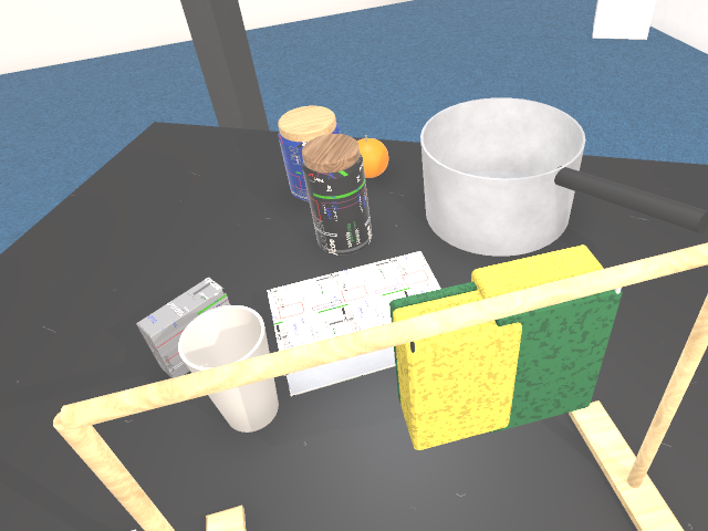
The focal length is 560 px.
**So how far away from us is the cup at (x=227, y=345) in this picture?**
0.541 meters

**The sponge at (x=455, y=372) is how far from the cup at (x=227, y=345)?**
0.307 meters

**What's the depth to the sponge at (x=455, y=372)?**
0.288 meters

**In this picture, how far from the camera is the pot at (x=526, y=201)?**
0.628 meters

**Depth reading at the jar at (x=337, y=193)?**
0.651 meters

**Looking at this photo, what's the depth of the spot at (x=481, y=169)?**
0.824 meters

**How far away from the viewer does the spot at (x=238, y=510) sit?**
0.477 meters

